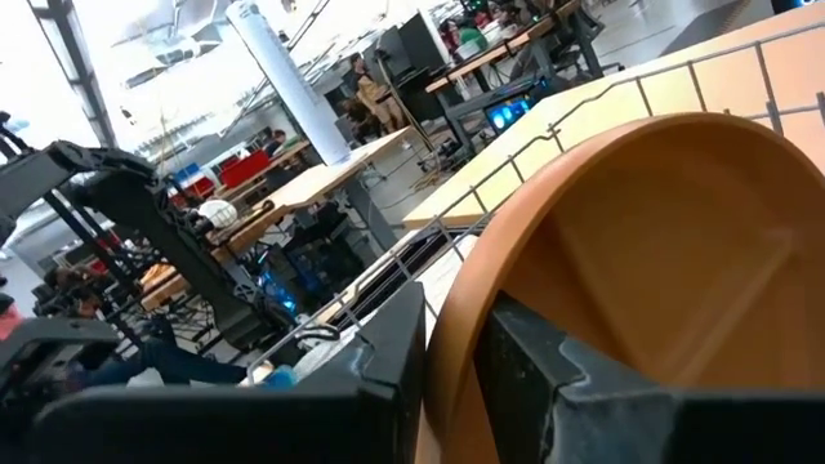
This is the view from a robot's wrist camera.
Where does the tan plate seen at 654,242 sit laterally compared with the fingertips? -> 72 mm to the right
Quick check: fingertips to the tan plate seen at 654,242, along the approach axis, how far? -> 36 mm
